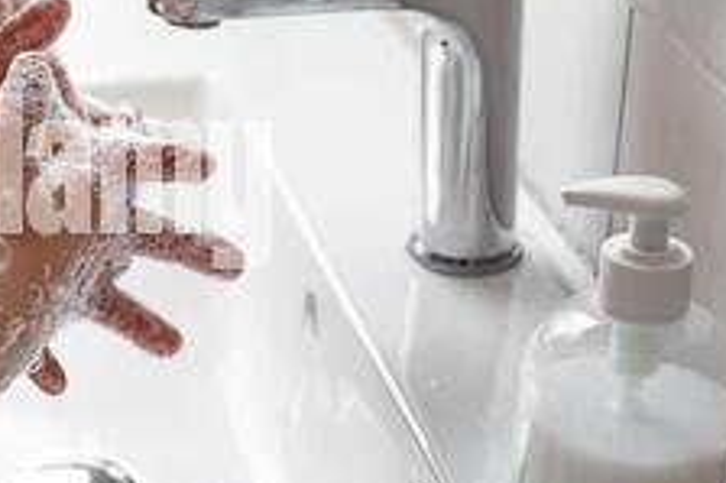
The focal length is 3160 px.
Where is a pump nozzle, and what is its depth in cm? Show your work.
Position in the image: (643, 247)
Endpoints: (623, 176), (659, 322)
Size in the image = sqrt((659 - 623)**2 + (322 - 176)**2) = 150 px
Physical size ~ 5.5 cm
Depth = focal length * physical size / size in the image = 3160 * 5.5 / 150 = 115.9 cm
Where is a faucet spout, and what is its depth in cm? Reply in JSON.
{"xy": [445, 43], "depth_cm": 134.9}
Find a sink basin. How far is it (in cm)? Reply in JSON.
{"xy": [186, 429], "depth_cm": 146.6}
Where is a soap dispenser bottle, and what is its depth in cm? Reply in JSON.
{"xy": [630, 403], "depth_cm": 118.1}
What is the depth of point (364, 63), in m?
1.627
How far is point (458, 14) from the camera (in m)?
1.331
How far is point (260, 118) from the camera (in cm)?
157.2
